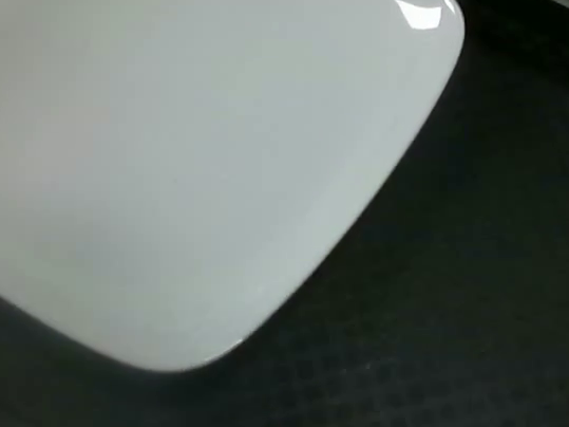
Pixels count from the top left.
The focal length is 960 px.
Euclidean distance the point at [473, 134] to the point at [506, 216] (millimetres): 44
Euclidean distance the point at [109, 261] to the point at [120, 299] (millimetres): 19
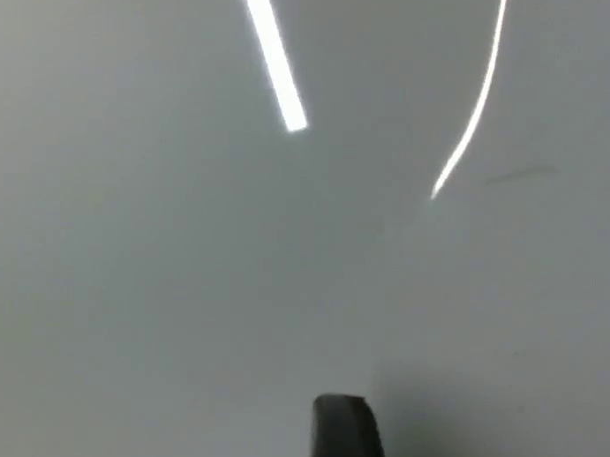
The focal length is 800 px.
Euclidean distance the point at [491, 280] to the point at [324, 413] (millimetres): 40
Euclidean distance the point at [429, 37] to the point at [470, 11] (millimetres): 7
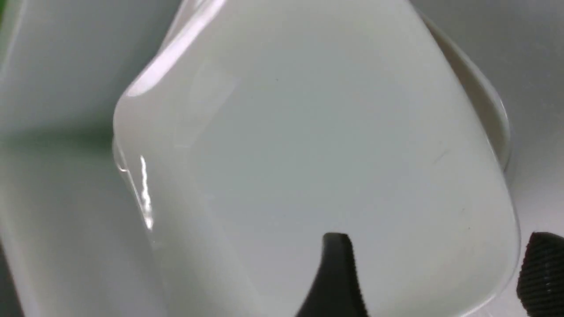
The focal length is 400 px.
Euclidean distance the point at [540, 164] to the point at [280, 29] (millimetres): 154
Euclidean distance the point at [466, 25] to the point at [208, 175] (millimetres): 185
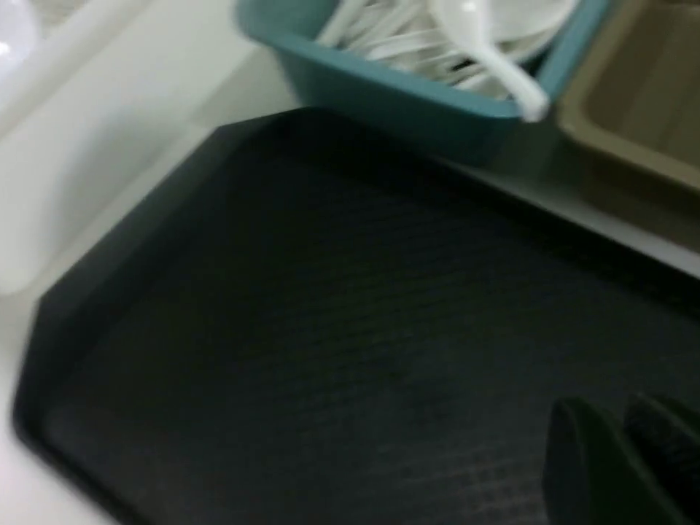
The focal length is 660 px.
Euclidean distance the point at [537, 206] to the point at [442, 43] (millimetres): 137
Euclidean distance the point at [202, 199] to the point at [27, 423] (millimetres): 185
